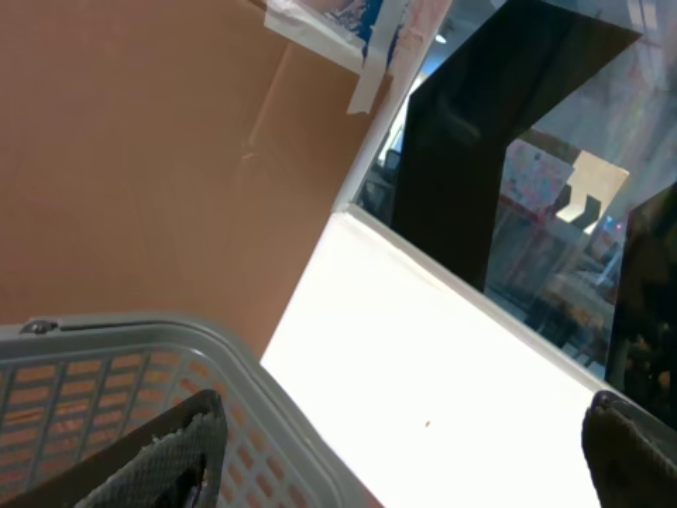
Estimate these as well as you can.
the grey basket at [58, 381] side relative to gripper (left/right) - left
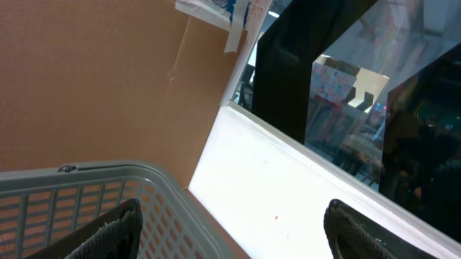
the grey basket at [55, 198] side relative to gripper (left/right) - left
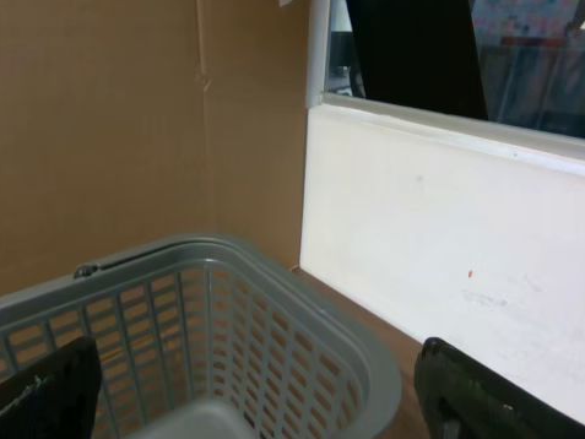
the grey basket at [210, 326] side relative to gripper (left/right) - left
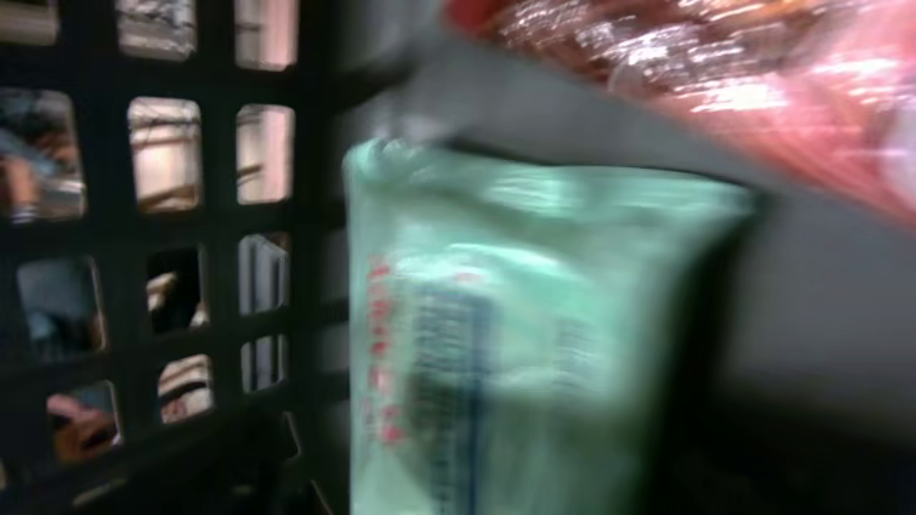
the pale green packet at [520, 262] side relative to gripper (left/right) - right
